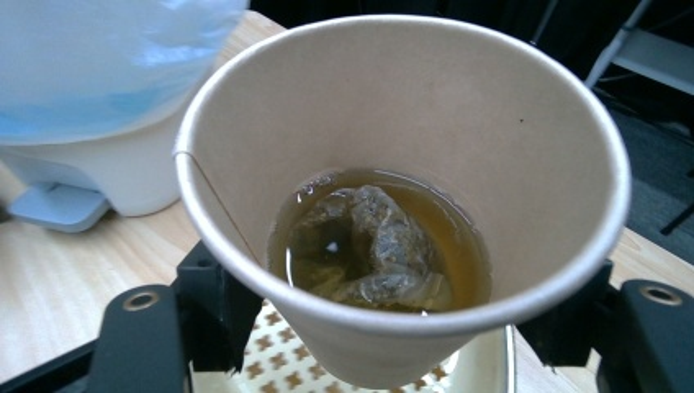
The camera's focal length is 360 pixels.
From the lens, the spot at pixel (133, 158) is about 28.1 cm away.
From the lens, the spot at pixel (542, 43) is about 188.0 cm away.
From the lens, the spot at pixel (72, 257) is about 29.9 cm away.
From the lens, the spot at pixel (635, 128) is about 168.3 cm away.
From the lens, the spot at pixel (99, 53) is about 20.7 cm away.
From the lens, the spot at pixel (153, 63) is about 23.0 cm away.
